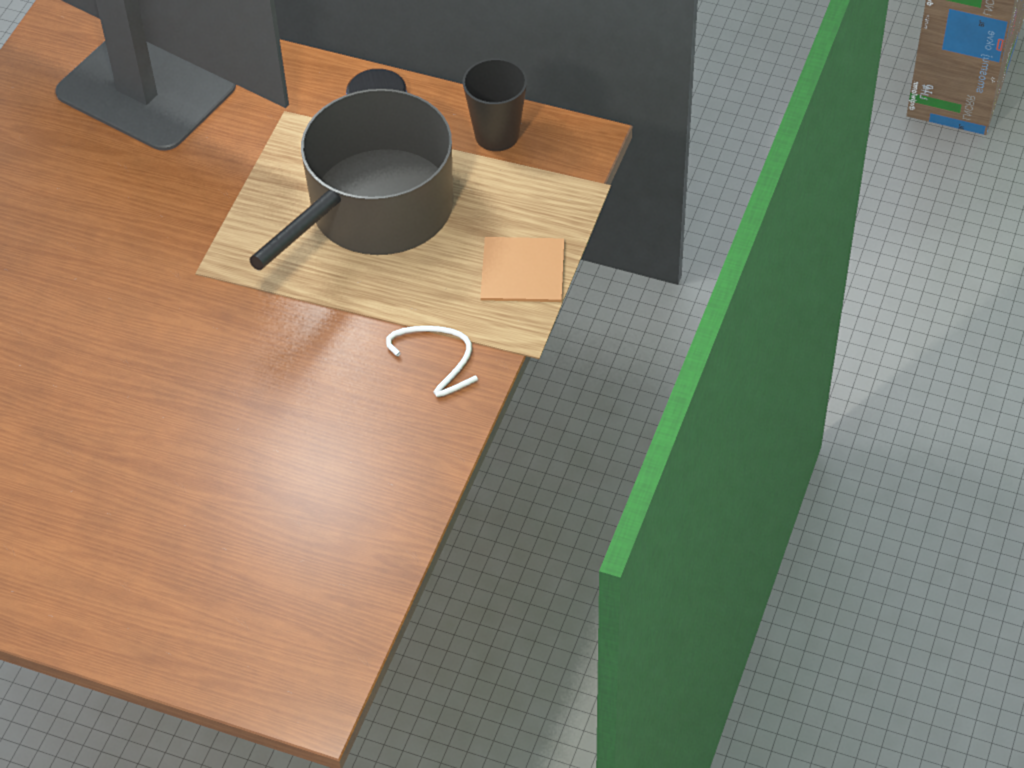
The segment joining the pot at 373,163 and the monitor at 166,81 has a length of 0.34 m.
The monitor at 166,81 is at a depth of 3.13 m.
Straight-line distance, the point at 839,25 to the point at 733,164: 1.51 m.
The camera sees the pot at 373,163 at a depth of 3.02 m.
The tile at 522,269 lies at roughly 2.90 m from the camera.
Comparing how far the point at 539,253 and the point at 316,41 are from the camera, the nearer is the point at 539,253.
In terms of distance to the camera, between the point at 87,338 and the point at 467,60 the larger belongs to the point at 467,60.
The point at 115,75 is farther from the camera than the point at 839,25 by 0.73 m.
